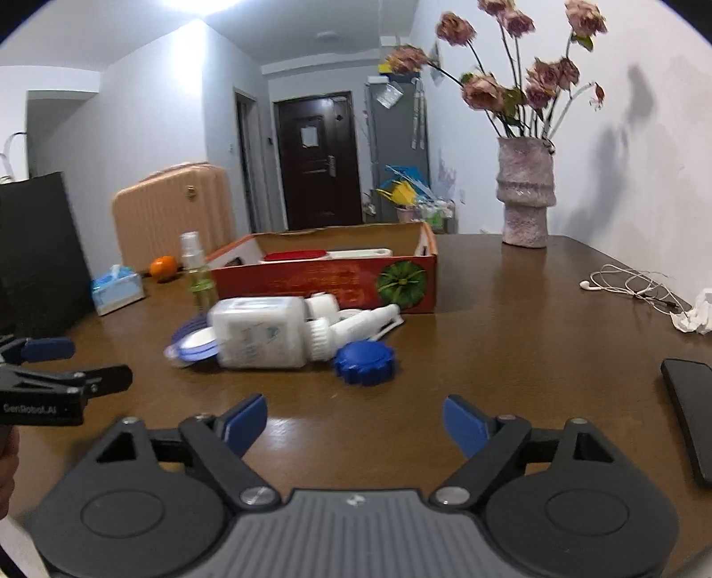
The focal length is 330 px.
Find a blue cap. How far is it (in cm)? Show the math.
Location: (365, 363)
Edge pixels: (334, 369), (395, 357)
Size in pixels = √((395 - 334)² + (369 - 357)²) = 62 px
Real size ≈ 5.2 cm
Depth = focal length × real size / size in pixels = 330 × 5.2 / 62 = 27.7 cm
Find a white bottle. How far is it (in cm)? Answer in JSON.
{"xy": [258, 334], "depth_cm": 27.8}
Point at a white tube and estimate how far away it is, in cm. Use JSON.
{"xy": [370, 320], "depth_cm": 32.4}
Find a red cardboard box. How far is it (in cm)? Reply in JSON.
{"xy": [329, 276], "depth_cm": 37.2}
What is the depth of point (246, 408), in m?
0.11
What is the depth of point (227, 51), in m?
2.47
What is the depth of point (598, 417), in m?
0.20
